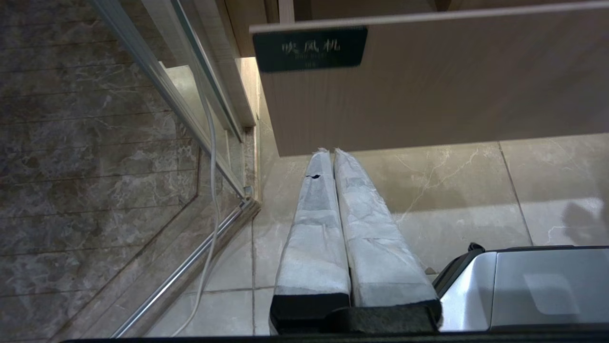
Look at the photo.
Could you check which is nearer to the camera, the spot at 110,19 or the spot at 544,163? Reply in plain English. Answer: Of the spot at 110,19 and the spot at 544,163, the one in front from the camera's view is the spot at 110,19.
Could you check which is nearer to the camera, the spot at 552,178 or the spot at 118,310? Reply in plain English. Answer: Of the spot at 552,178 and the spot at 118,310, the one in front from the camera's view is the spot at 118,310.
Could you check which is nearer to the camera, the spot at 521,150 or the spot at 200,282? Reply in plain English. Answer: Of the spot at 521,150 and the spot at 200,282, the one in front from the camera's view is the spot at 200,282.
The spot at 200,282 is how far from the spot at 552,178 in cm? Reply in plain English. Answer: The spot at 552,178 and the spot at 200,282 sit about 79.7 centimetres from each other.
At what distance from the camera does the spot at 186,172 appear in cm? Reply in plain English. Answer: By my estimate, the spot at 186,172 is 68.3 centimetres from the camera.
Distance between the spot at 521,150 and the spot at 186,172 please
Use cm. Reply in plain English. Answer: The spot at 186,172 lies at a distance from the spot at 521,150 of about 77.4 centimetres.
